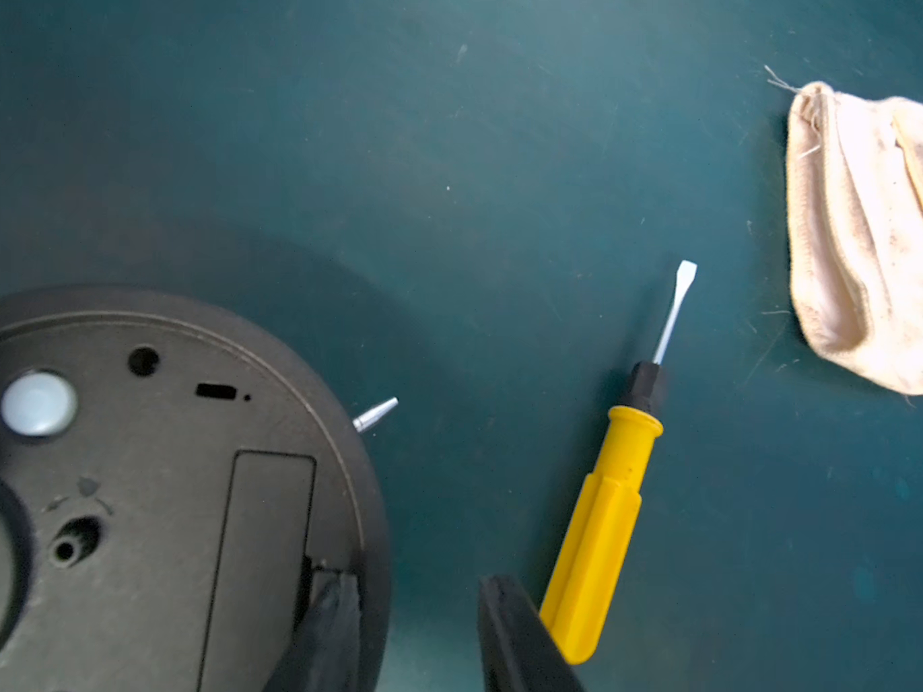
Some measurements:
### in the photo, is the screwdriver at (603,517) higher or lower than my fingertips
Higher.

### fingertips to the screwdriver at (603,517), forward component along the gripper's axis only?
5.6 cm.

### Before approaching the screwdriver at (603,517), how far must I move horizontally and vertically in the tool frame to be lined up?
Right: 6.6 cm, down: 3.0 cm.

